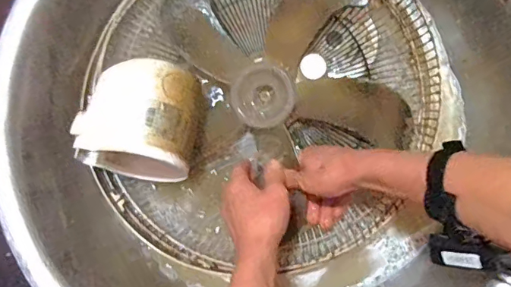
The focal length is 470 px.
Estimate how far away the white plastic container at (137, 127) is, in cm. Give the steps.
Endpoints: (72, 121), (203, 121)
Real size ~ 16.3 cm
Size in the image = 203 - 72 = 131 px
Distance from the camera = focal length * real size / size in the image = 470 * 16.3 / 131 = 58.5 cm
